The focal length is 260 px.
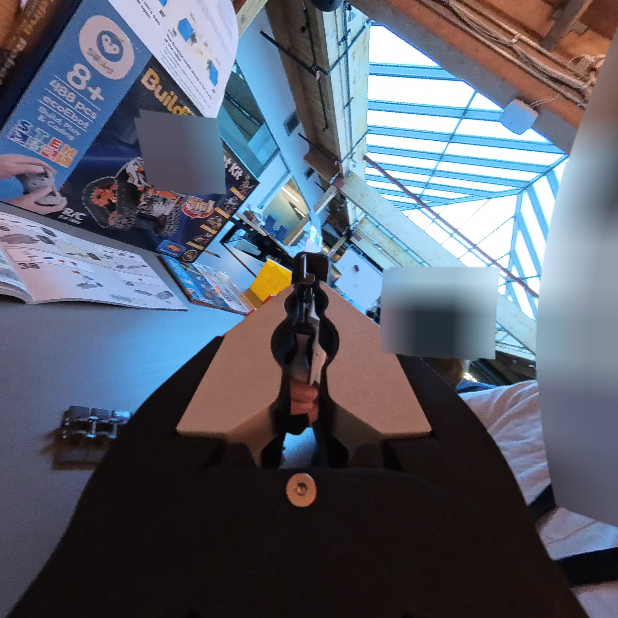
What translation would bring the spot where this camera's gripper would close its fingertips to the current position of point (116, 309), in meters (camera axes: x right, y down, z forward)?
(-0.203, 0.015, 0.122)

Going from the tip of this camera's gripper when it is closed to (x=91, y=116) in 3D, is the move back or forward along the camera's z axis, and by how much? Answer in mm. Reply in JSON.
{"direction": "forward", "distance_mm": 124}

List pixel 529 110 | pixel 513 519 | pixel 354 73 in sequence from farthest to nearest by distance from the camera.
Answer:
pixel 354 73 → pixel 529 110 → pixel 513 519

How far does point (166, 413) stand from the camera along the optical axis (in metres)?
0.07

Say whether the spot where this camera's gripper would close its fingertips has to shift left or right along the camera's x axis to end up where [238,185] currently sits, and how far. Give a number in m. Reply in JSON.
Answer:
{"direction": "left", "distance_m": 0.131}

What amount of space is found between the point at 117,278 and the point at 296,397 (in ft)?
0.86

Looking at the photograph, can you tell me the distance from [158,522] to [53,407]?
0.18 meters

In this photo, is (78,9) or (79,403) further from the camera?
(78,9)

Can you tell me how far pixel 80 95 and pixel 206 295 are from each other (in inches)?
11.36

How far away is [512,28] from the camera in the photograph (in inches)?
76.92

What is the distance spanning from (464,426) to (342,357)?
0.04 meters

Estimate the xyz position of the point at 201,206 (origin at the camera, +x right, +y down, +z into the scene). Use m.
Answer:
(-0.190, -0.182, 0.460)

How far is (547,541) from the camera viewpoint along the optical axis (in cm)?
21.0

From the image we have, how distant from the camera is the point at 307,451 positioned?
1.051 feet

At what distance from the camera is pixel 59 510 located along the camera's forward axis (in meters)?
0.13

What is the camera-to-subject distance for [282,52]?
4233 mm

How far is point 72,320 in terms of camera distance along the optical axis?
0.735ft

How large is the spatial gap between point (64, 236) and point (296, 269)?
0.890 feet

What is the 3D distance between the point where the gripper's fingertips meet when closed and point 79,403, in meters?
0.17

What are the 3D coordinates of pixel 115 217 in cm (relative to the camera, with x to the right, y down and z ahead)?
(-27.5, -13.0, 36.9)

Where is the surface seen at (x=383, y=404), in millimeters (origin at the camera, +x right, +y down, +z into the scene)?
(20, 26, 70)

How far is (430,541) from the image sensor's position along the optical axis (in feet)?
0.14

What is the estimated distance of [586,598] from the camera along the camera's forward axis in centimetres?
17.0

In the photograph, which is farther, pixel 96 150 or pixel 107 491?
pixel 96 150

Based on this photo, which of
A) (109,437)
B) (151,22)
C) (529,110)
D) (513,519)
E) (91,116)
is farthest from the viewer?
(529,110)

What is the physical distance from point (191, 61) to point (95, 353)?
1.635 feet

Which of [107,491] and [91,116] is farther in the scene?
[91,116]
